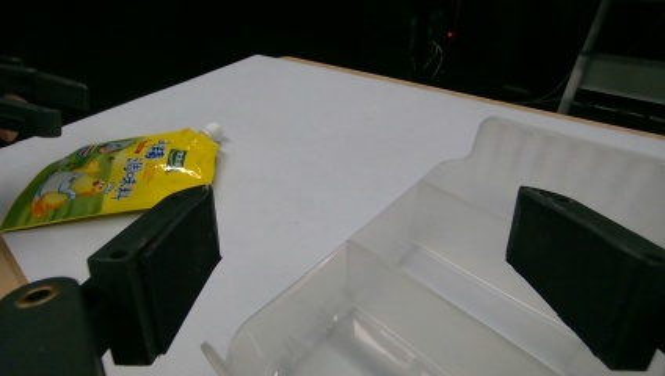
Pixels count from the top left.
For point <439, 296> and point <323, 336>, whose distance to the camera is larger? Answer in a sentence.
Point <323, 336> is further away.
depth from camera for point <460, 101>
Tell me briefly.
Looks like 468 millimetres.
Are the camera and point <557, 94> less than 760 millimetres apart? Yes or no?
No.
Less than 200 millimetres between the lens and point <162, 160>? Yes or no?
No.
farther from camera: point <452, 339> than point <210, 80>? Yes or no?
No.
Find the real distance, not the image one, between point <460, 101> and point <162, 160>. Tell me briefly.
Somewhere around 385 millimetres.
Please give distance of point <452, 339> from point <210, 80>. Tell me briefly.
roughly 585 millimetres
